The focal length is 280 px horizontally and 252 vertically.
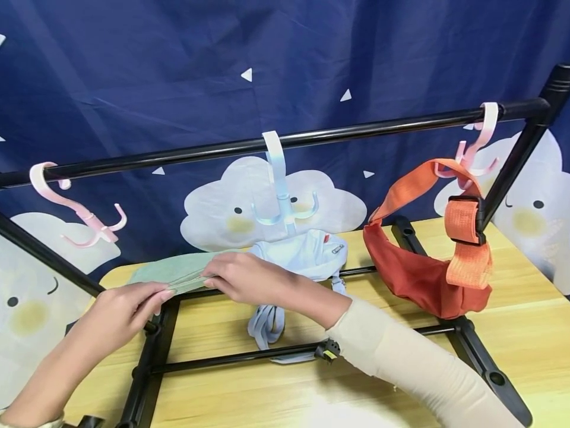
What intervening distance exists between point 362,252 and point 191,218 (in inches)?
16.60

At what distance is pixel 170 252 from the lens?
2.505ft

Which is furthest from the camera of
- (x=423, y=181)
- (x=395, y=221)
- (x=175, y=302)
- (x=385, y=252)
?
(x=395, y=221)

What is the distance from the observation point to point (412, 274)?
0.49 meters

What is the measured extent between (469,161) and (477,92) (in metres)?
0.29

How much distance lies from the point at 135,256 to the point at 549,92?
2.832 ft

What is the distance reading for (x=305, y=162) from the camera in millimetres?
571

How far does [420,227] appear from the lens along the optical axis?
0.65m

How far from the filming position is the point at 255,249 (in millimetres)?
672

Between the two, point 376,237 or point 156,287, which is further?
point 376,237

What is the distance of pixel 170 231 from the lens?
706 millimetres

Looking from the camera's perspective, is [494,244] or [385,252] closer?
[385,252]

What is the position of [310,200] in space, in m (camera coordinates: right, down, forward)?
(0.064, -0.038, 0.675)

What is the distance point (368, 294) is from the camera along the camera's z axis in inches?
22.80

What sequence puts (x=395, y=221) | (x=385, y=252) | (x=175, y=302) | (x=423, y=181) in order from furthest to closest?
(x=395, y=221)
(x=175, y=302)
(x=385, y=252)
(x=423, y=181)

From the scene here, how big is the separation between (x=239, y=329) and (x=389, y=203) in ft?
1.30

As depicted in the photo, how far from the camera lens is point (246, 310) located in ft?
1.97

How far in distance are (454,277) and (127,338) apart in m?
0.41

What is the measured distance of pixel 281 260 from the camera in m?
0.61

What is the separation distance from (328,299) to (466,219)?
203 mm

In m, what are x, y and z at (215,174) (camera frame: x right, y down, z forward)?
(-0.148, -0.093, 0.599)

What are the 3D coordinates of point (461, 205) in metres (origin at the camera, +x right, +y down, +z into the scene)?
(0.207, -0.011, 0.317)
